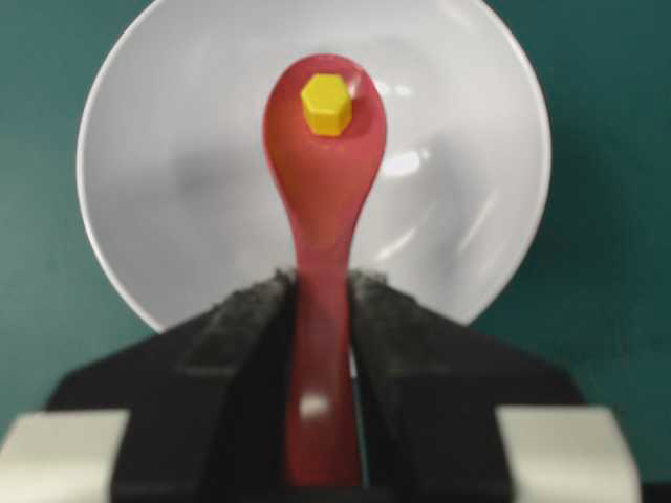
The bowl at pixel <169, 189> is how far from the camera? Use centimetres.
approx. 25.7 cm
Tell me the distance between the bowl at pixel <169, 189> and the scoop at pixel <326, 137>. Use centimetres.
approx. 9.6 cm
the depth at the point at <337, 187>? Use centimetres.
approx. 17.7 cm
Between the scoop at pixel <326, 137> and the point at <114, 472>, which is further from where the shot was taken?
the scoop at pixel <326, 137>
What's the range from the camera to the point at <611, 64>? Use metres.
approx. 0.296 m
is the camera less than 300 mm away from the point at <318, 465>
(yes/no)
yes
